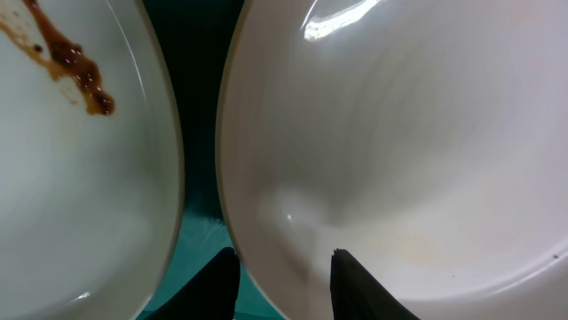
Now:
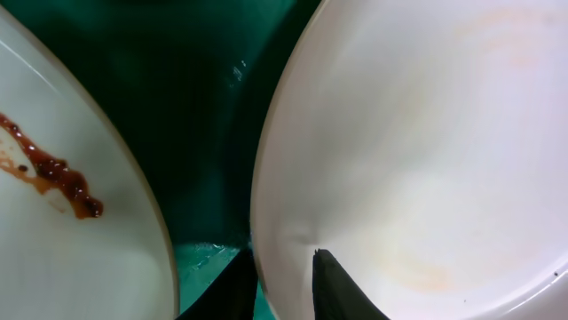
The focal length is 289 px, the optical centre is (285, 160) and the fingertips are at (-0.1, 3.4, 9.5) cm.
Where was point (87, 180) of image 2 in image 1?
[101, 72]
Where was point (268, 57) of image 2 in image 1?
out of view
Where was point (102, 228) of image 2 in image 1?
[111, 128]
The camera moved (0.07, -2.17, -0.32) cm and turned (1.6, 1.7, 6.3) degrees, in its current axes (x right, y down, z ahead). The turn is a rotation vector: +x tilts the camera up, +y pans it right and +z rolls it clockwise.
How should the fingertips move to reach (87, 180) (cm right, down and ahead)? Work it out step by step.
Match in image 1: (101, 72)
Lens distortion: small
Corrected for the turn = (101, 72) rotated by (-1.6, -1.7, -6.3) degrees = (82, 100)
Disparity in y = 100 − 180 = -80 px
Pixels from centre = 100 − 160 = -60 px
Depth = (focal length × move down − pixels from centre × move ahead) / disparity = (289 × (-2.17) − (-60) × (-0.32)) / (-80) = (-627.13 − 19.2) / (-80) = -646.33 / (-80) = 8.1 cm
Right of the camera = (x − centre x) × depth / focal length = (87 − 285) × 8.1 / 289 = -5.5 cm
Down from the camera = (y − centre y) × depth / focal length = (180 − 160) × 8.1 / 289 = 0.6 cm
From the fingertips = (right, down, depth) − fingertips = (-5.5, 0.6, 8.1) − (-0.1, 3.4, 9.5) = (-5.4, -2.8, -1.4) cm
Between the fingers? no
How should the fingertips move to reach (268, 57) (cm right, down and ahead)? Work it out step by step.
Match in image 1: out of view, so can't triangulate
Depth ≈ 8.1 cm
Right of the camera = (x − centre x) × depth / focal length = (268 − 285) × 8.1 / 289 = -0.5 cm
Down from the camera = (y − centre y) × depth / focal length = (57 − 160) × 8.1 / 289 = -2.9 cm
From the fingertips = (right, down, depth) − fingertips = (-0.5, -2.9, 8.1) − (-0.1, 3.4, 9.5) = (-0.4, -6.3, -1.4) cm
Between the fingers? no
